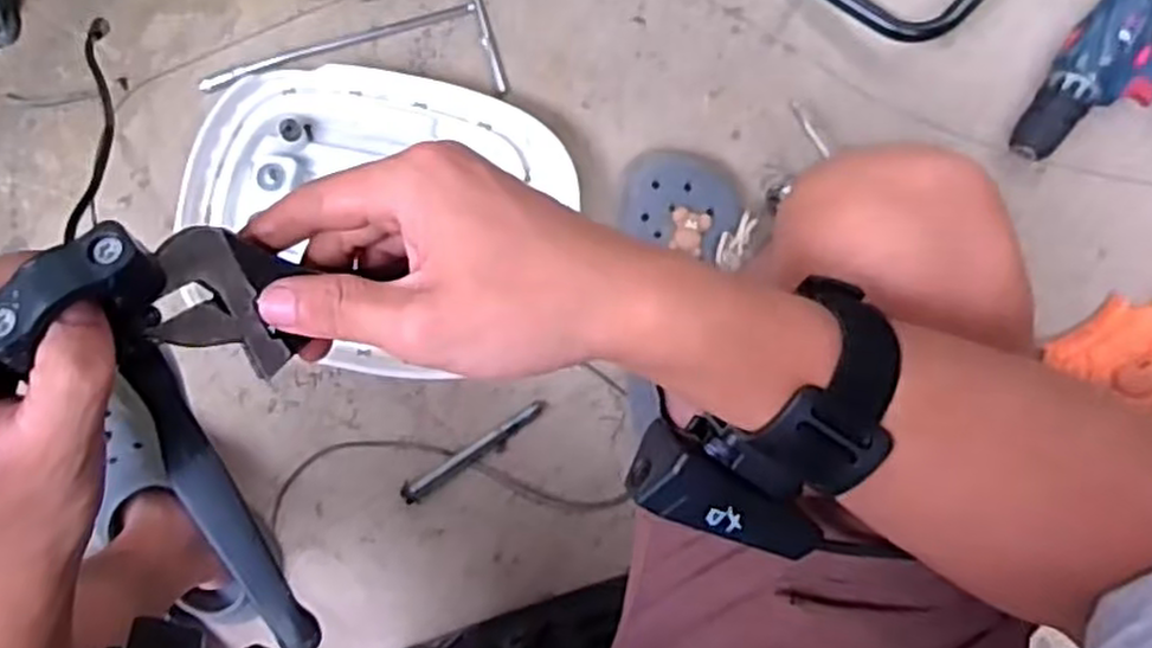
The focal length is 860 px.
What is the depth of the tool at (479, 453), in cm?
78.0
